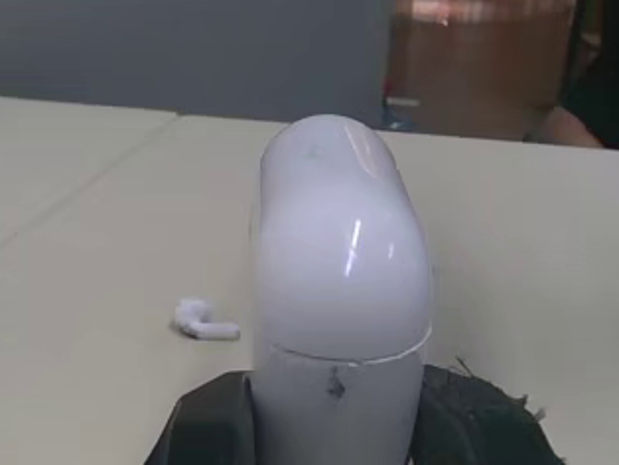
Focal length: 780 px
For this image, determine the depth of point [361, 203].
Approximately 8.4 centimetres.
Relative to the camera, is point [562, 333] nearer than point [342, 231]? True or false?
False.
Depth reading at point [568, 314]?
Approximately 34.3 centimetres.
What distance is point [462, 357] from the camera at?
Approximately 30.7 centimetres.
As seen in the photo, which lies farther from the camera: point [219, 428] or point [44, 192]?
Point [44, 192].
